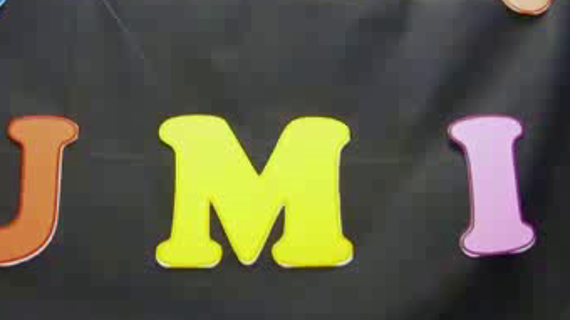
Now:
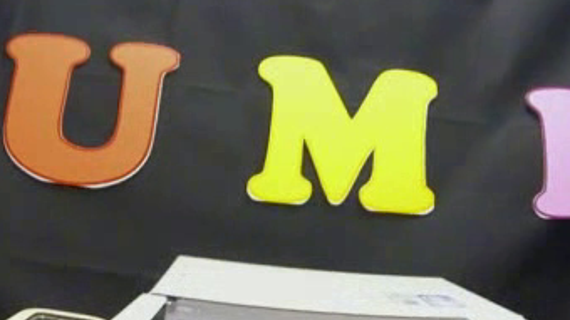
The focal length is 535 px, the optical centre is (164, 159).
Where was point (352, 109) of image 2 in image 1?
[259, 165]
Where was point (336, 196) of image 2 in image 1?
[248, 256]
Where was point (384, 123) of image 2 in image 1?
[294, 175]
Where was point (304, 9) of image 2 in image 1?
[204, 61]
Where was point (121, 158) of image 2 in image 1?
[28, 235]
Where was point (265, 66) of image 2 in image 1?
[166, 128]
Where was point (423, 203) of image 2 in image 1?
[341, 254]
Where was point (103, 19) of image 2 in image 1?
[0, 92]
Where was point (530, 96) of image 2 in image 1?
[453, 128]
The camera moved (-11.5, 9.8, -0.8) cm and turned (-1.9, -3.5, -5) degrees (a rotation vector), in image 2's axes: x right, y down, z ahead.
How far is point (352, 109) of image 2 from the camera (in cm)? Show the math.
Same point in image 1: (259, 165)
Lens distortion: too large to triangulate
Depth ≈ 90.9 cm
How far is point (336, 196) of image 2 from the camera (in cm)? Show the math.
Same point in image 1: (248, 256)
Lens distortion: too large to triangulate
Depth ≈ 89.0 cm
